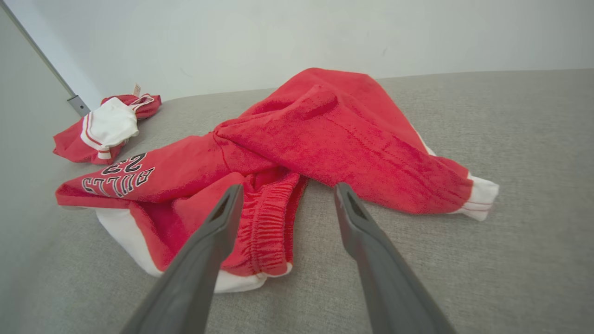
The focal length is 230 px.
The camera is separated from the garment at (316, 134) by 7 inches.
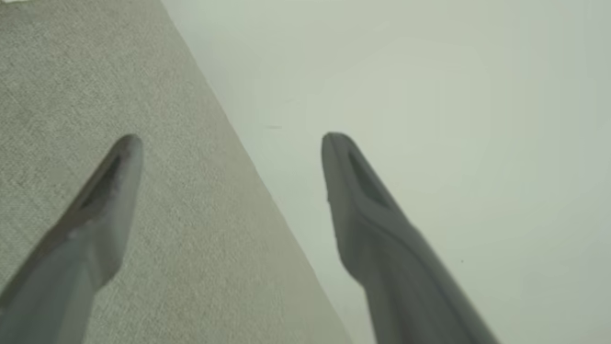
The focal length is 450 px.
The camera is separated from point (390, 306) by 3 inches.
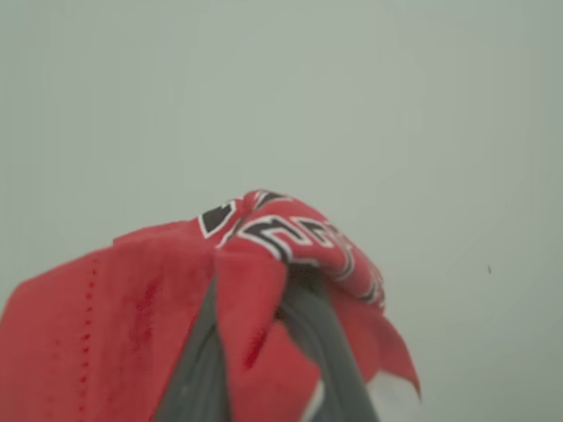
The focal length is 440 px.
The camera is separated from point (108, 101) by 19 inches.
